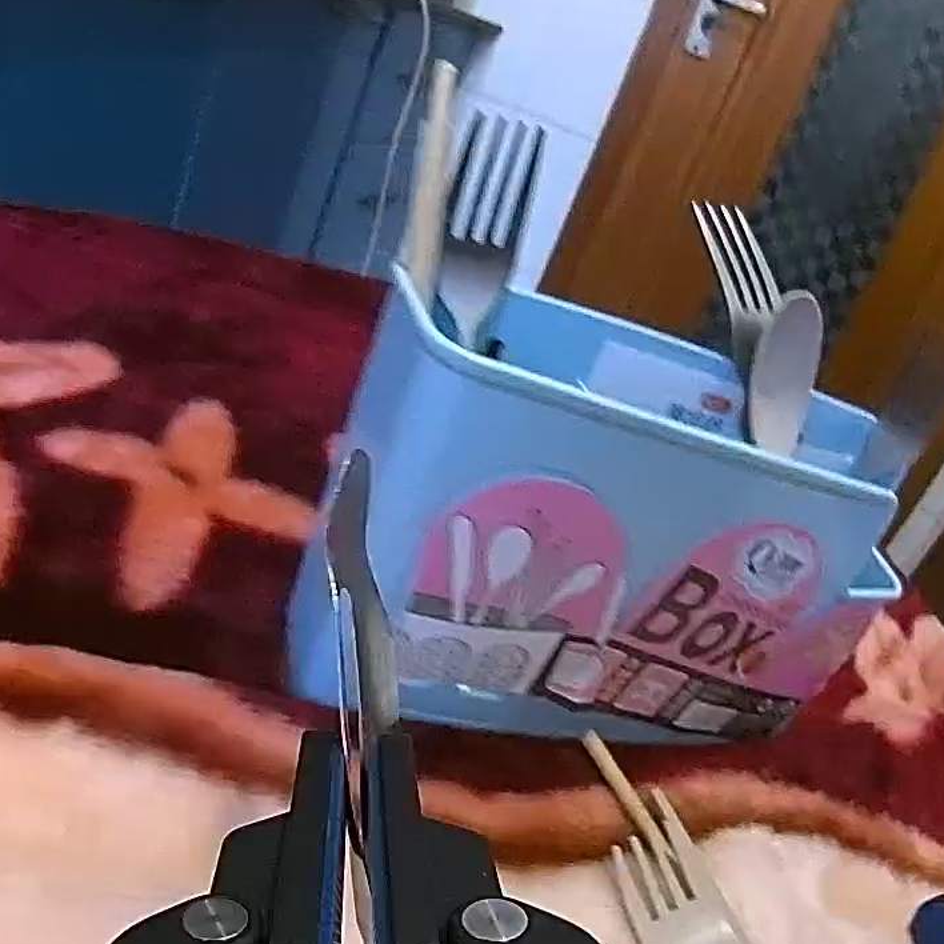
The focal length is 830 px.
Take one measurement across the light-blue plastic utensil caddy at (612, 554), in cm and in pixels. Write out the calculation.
Physical size ≈ 12.0 cm
Opposite edges: (579, 732), (654, 332)
Size in pixels = √((654 − 579)² + (732 − 332)²) = 407 px
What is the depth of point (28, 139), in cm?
64.1
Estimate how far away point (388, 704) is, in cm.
12.4
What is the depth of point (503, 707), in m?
0.226
